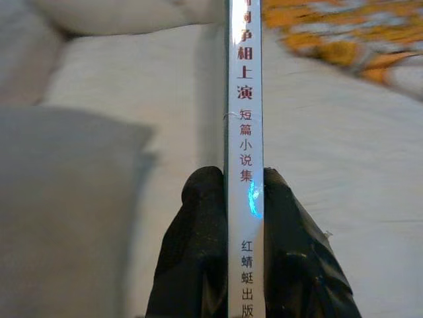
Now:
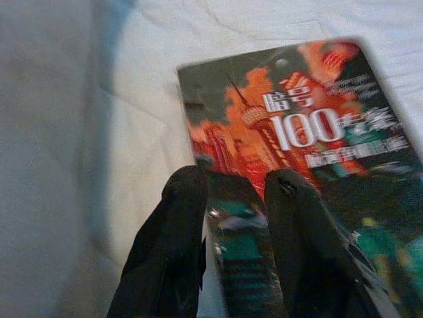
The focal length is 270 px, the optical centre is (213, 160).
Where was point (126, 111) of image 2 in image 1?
[148, 218]
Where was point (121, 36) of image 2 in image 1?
[149, 174]
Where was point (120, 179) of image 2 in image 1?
[141, 257]
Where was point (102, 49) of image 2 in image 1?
[137, 182]
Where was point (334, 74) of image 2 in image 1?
hidden
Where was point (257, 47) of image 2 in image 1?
hidden
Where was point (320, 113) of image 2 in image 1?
hidden
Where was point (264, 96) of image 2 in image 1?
hidden
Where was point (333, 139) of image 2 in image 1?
hidden
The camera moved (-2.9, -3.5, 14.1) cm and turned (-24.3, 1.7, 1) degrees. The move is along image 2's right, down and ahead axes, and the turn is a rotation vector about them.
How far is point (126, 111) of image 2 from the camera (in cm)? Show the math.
Match in image 1: (148, 218)
Lens distortion: small
With the camera's turn undone = (148, 218) rotated by (24.3, -1.7, -1) degrees = (139, 103)
Parallax in x = 139 - 126 = 13 px
Pixels from centre = 139 - 213 = -74 px
Depth = (focal length · move right - pixels from centre · move ahead) / parallax = (270 · (-2.9) - (-74) · 14.1) / 13 = (-783 - (-1043.4)) / 13 = 260.4 / 13 = 20.0 cm
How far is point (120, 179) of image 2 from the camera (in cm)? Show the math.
Match in image 1: (141, 257)
Lens distortion: small
With the camera's turn undone = (141, 257) rotated by (24.3, -1.7, -1) degrees = (137, 140)
Parallax in y = 140 - 179 = -39 px
Pixels from centre = 140 - 160 = -20 px
Depth = (focal length · move down - pixels from centre · move ahead) / parallax = (270 · (-3.5) - (-20) · 14.1) / (-39) = (-945 - (-282)) / (-39) = -663 / (-39) = 17.0 cm
